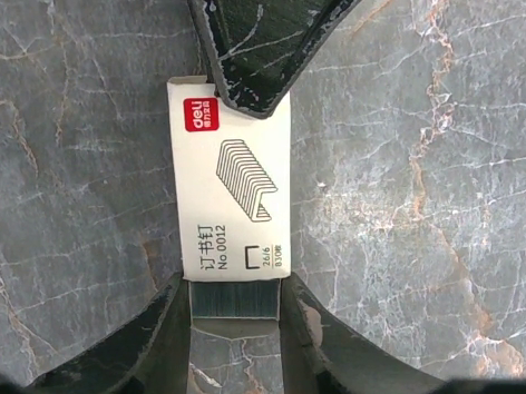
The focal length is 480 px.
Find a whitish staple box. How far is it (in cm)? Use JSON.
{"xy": [233, 181], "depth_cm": 12.3}
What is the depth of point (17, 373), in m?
0.163
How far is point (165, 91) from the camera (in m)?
0.133
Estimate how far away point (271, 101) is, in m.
0.108
